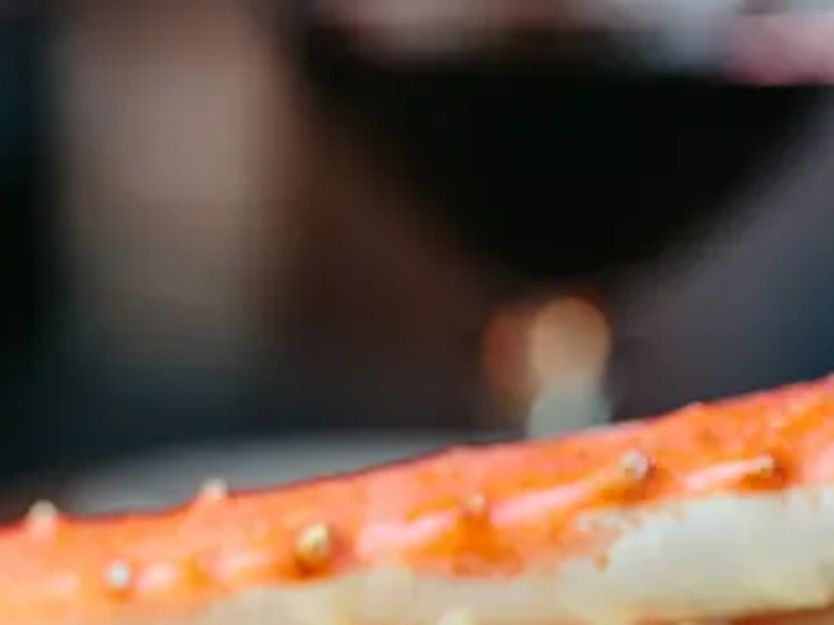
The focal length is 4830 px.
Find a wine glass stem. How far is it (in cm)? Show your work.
Position in the image: (547, 364)
Edge pixels: (534, 438), (560, 296)
Size in pixels = sqrt((560 - 534)^2 + (438 - 296)^2) = 144 px
Physical size: about 2.3 cm
Depth = focal length * physical size / size in pixels = 4830 * 2.3 / 144 = 77.1 cm
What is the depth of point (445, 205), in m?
0.723
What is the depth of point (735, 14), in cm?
69.5
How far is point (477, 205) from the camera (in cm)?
71.8
